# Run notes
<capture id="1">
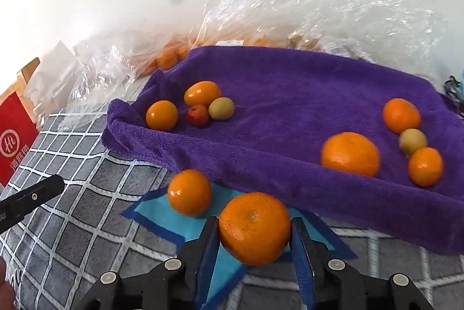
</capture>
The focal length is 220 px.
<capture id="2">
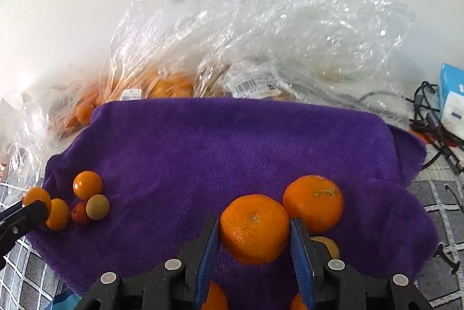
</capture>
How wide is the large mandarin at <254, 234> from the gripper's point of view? About 3.5cm, judging by the image.
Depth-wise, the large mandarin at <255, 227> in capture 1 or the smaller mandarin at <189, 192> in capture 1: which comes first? The large mandarin is nearer the lens.
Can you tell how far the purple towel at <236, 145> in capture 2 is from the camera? Somewhere near 20.7cm.
